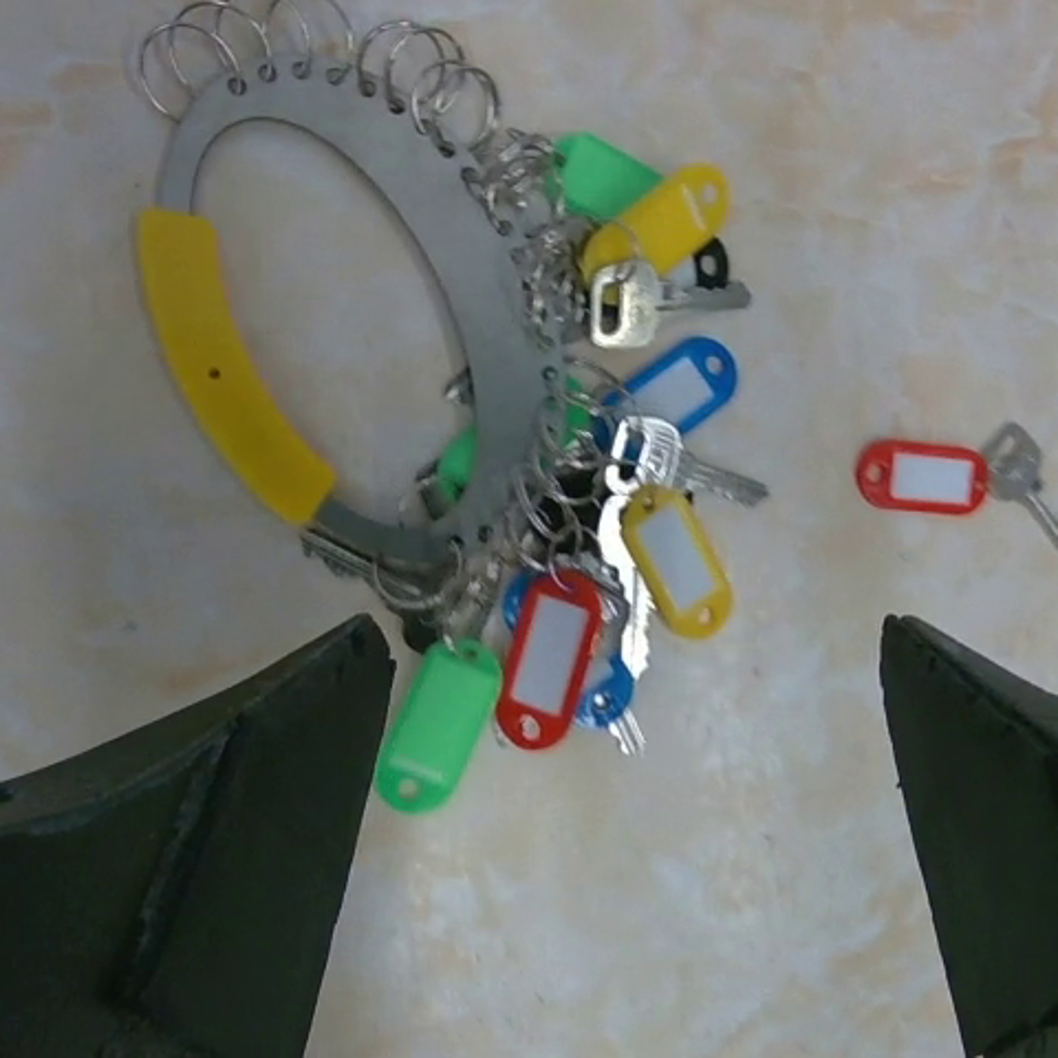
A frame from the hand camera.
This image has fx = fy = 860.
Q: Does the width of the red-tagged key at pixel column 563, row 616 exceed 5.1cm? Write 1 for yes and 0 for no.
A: 0
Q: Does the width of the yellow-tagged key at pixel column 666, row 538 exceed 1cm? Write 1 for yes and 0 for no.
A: 1
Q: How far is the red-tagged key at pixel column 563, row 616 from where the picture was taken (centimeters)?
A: Estimated at 23.0cm.
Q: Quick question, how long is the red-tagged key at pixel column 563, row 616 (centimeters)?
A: close to 5.0cm
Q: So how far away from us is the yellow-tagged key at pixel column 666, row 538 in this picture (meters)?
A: 0.246m.
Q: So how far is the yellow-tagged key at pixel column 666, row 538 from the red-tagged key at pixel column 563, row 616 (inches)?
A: Somewhere around 1.5in.
